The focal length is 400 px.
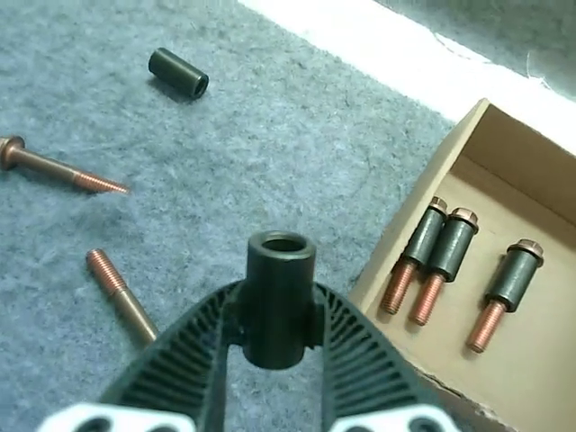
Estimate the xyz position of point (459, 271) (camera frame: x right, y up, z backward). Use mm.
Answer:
(98, -33, -248)

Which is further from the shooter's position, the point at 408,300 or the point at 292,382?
the point at 408,300

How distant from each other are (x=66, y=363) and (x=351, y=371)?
6.81 inches

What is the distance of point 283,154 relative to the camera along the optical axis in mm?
261

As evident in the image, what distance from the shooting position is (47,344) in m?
0.202

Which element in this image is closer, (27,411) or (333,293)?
(333,293)

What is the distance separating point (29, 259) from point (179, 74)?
0.446 ft

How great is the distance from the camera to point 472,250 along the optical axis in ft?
0.836

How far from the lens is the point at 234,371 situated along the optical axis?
21.1 cm

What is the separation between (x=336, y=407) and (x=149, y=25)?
0.285 meters

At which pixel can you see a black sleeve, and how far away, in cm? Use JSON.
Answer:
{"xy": [280, 293], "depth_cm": 10.8}

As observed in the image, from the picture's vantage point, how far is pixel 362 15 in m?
0.315

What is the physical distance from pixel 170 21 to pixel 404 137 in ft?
0.597

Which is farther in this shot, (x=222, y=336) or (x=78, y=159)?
(x=78, y=159)

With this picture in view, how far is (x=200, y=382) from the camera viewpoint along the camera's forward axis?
0.086 meters

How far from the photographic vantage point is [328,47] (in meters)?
0.299

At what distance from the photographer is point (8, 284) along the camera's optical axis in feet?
0.684

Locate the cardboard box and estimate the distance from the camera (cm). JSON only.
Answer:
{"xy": [508, 143], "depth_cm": 25.2}

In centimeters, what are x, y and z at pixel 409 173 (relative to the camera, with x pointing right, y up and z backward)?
(7.4, 2.9, -27.0)
